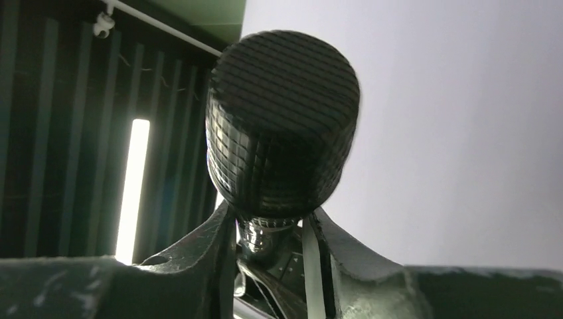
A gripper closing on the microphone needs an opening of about 4.3 cm.
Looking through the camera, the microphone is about 7.5 cm away.
